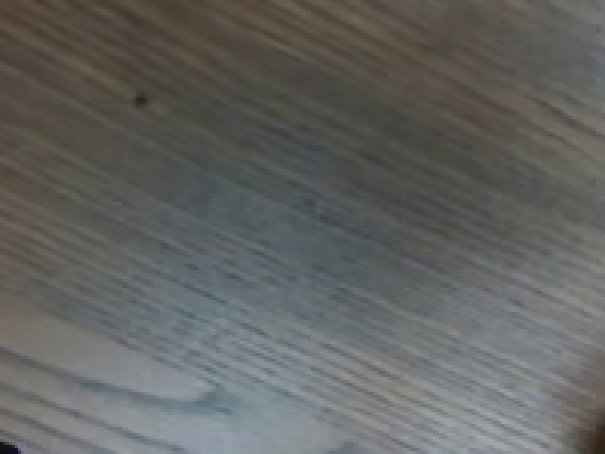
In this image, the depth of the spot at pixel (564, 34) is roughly 0.219 m.
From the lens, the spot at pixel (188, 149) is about 0.246 m away.
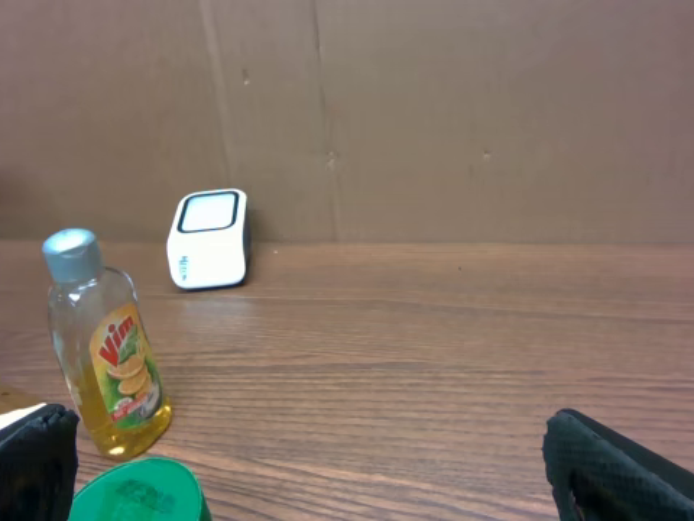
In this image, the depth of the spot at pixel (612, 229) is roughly 0.572 m.
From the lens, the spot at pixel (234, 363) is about 0.423 m away.
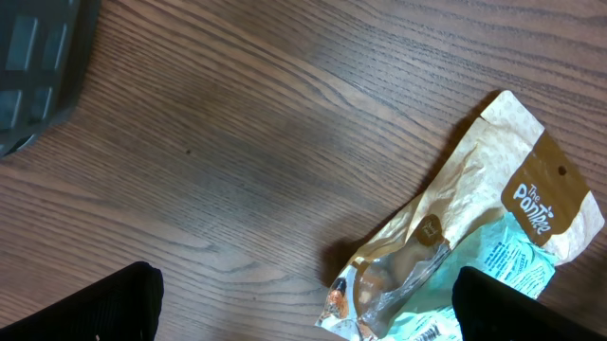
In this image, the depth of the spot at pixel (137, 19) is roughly 0.207 m.
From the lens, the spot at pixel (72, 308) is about 0.064 m away.
